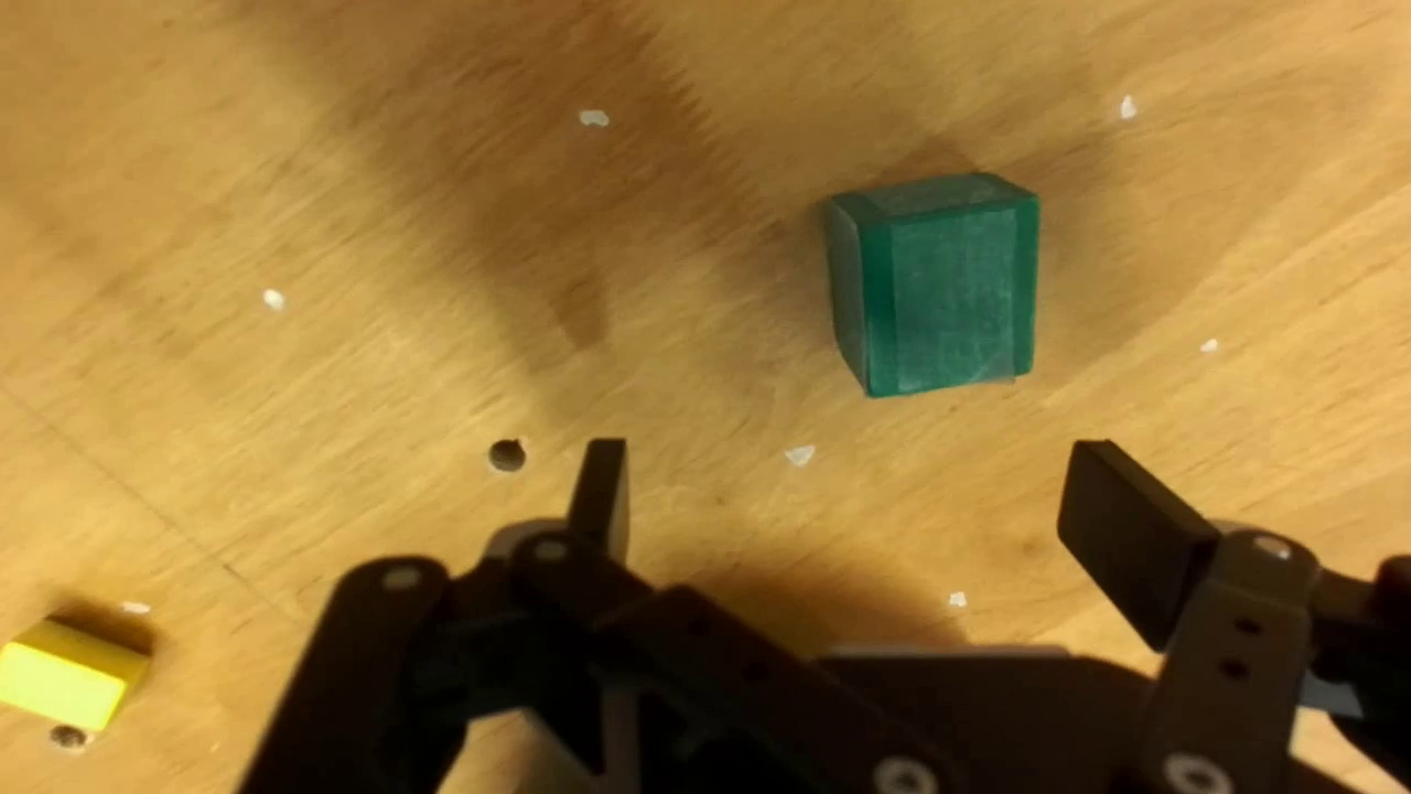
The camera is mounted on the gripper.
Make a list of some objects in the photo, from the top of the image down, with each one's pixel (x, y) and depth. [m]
- green cube: [934, 281]; 0.161 m
- yellow block: [62, 674]; 0.201 m

